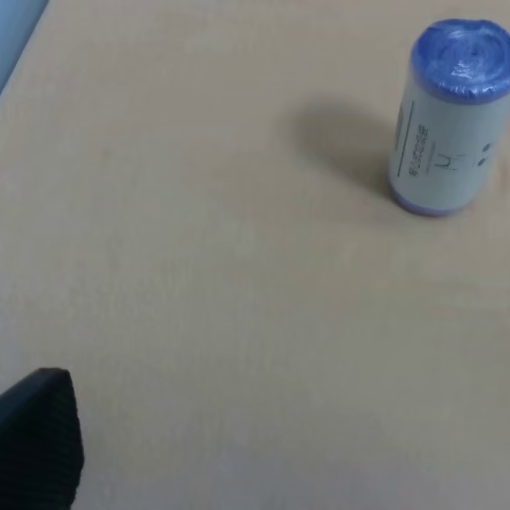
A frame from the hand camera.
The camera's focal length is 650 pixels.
how much do we translate the arm in the plane normal to the approach direction to target the can at pixel (466, 66)
I need it in m. Use signs: + is right and down. -> (0.093, -0.026)
how far ahead of the gripper tips is the can at pixel (466, 66) along its axis
I need it in m. -> 0.268
